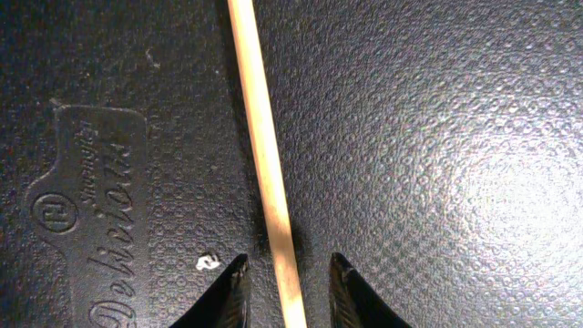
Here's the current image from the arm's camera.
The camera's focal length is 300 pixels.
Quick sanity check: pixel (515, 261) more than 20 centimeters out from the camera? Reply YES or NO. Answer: NO.
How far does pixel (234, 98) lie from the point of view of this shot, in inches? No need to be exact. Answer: Its depth is about 4 inches.
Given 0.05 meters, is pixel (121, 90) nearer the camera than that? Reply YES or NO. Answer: NO.
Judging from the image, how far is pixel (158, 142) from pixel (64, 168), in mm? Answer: I'd say 31 millimeters.
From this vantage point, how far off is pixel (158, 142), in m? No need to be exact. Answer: That's 0.09 meters.
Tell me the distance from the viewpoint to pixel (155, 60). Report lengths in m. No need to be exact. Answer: Pixel (155, 60) sits about 0.09 meters away.
